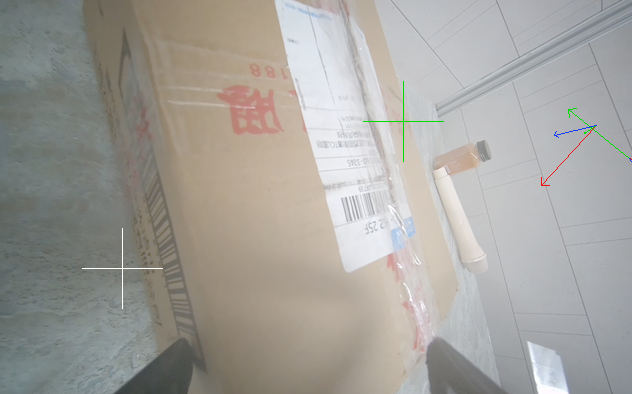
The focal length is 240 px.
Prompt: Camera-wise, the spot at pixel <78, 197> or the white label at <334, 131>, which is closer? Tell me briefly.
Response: The white label at <334, 131>.

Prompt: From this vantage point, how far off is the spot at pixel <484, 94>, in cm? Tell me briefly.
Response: Somewhere near 70.2 cm.

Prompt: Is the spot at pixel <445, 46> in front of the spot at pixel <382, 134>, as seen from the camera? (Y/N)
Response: N

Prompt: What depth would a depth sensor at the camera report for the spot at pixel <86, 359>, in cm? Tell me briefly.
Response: Looks like 13.3 cm.

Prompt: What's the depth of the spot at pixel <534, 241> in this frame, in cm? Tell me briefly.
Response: The spot at pixel <534, 241> sits about 59.0 cm away.

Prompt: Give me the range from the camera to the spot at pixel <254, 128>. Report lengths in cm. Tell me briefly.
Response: I'd estimate 9.4 cm.

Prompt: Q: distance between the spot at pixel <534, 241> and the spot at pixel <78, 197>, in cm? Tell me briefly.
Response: approx 81.2 cm

